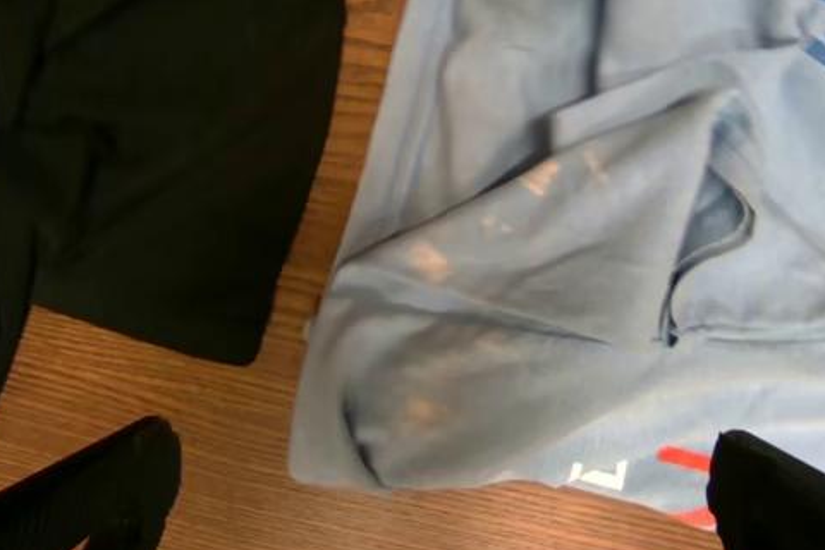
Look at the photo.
Ignoring the half of the frame that the part of the cloth @ (671, 236) is missing from, which half remains to look at, right or left? -> right
Which way should the camera turn, right or left, for the black garment @ (121, 64) to still be visible after whatever is at the centre of the current view has left the frame? -> left
Which half of the photo could be discarded by mistake without losing the part of the cloth @ (671, 236), left or right? -> left
Would it be wrong to say the part of the black garment @ (121, 64) is in the left half of the picture? -> no
